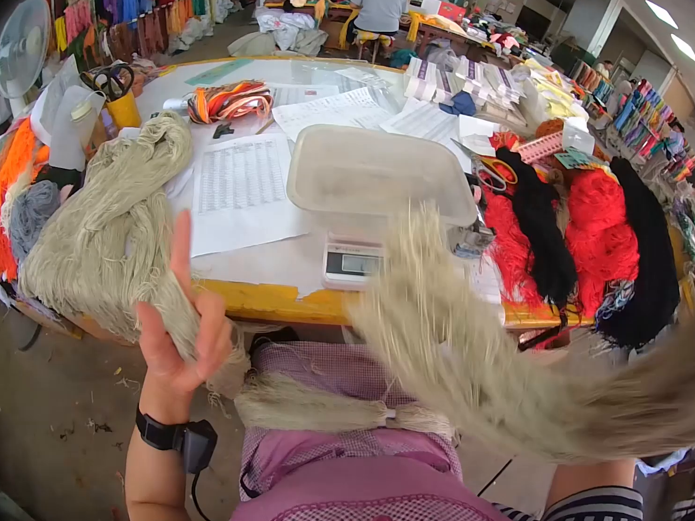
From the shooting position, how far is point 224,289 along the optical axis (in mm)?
394

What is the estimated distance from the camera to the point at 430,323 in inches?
10.88

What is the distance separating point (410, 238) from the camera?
1.011ft

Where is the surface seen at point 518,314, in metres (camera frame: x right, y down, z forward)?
(0.299, 0.093, 0.437)

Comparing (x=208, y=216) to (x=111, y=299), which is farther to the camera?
(x=208, y=216)

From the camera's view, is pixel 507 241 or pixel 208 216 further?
pixel 507 241

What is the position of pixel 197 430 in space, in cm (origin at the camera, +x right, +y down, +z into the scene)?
(-16.2, 17.8, 23.7)

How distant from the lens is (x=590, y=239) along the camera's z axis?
441mm

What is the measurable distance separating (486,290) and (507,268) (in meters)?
0.077

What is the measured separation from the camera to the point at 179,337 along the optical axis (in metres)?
0.221

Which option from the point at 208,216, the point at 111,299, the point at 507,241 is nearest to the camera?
the point at 111,299

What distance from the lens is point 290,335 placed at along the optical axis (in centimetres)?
67.8

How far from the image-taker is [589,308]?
45.0cm

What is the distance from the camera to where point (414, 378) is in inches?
10.04

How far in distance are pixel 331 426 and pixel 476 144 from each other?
749mm

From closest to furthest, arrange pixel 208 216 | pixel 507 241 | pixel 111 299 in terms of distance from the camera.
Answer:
1. pixel 111 299
2. pixel 208 216
3. pixel 507 241

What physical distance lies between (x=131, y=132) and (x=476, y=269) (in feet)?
2.821

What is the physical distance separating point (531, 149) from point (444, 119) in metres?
0.271

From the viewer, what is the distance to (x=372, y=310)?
290mm

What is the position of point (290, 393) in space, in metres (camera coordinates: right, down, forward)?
(-0.106, 0.241, 0.478)

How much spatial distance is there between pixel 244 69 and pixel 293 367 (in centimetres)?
94.6

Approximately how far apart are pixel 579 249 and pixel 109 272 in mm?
885
